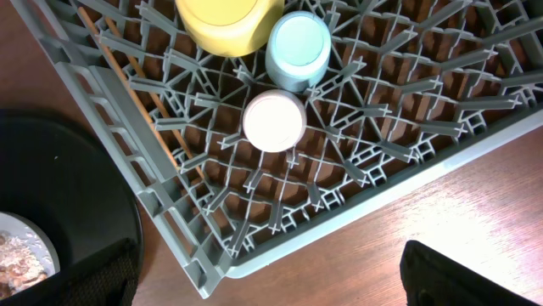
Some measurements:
Operator: Tool tip moves 600 mm along its heading. Still short of the large grey lattice dishwasher rack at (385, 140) afterwards?
Robot: no
Operator: Test item: indicate whether the yellow bowl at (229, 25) is located left or right of the gripper. Reply in plain English.
Robot: left
Operator: Would a move to the left bring the gripper in line with the large grey lattice dishwasher rack?
Robot: no
Operator: What is the up/down distance the TCP must travel in the tool frame to align with the yellow bowl? Reply in plain English.
Robot: That's 72 mm up, gripper frame.
Operator: How far from the camera would you say the yellow bowl is? Reply in plain English.
Robot: Approximately 270 mm.
